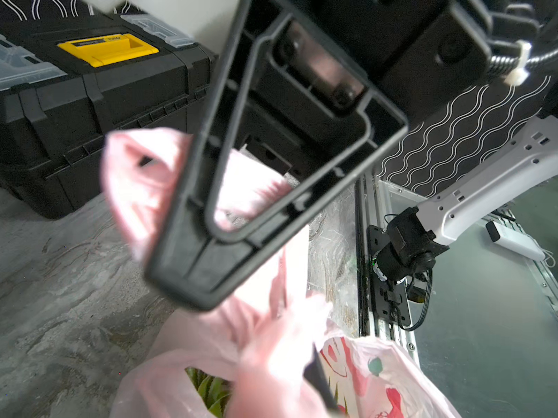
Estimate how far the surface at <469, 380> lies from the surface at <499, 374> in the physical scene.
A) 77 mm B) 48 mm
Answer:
A
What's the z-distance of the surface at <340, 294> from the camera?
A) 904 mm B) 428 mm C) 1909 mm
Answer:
B
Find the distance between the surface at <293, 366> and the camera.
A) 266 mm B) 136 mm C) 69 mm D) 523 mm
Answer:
C
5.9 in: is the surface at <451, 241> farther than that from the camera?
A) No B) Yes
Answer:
B
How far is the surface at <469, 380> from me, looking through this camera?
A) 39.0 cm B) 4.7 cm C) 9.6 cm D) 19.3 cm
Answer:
A
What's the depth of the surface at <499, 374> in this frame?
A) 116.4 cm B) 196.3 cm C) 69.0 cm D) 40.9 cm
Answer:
D
